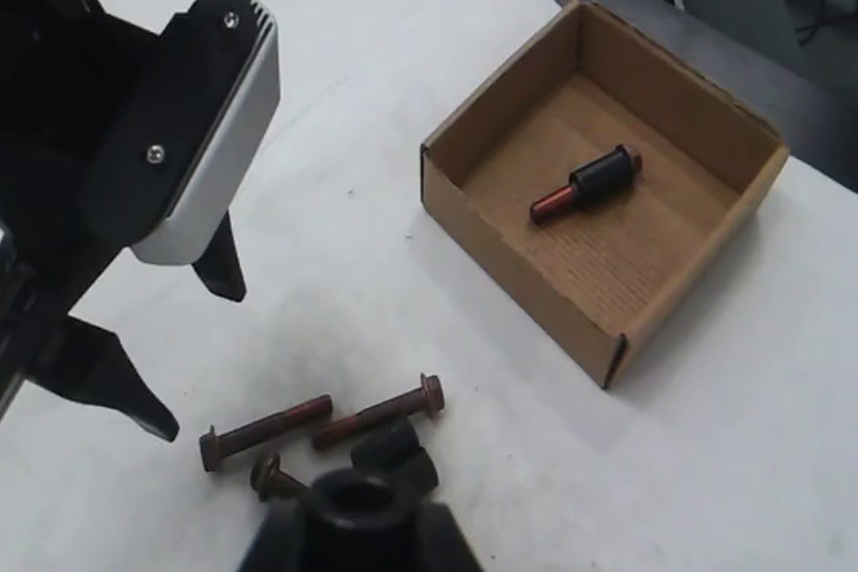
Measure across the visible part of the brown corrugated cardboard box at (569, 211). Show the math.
Physical size ≈ 13.9 cm
Opposite edges: (497, 284), (704, 77)
Size in the image = √((704 − 497)² + (284 − 77)²) = 293 px
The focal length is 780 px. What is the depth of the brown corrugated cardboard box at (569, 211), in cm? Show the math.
Distance from the camera = focal length × physical size ÷ size in the image = 780 × 13.9 ÷ 293 = 37.0 cm
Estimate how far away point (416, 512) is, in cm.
10.7
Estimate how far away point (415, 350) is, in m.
0.388
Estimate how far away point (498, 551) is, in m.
0.333
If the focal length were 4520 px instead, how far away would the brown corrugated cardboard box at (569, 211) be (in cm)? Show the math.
Distance from the camera = focal length × physical size ÷ size in the image = 4520 × 13.9 ÷ 293 = 214.4 cm
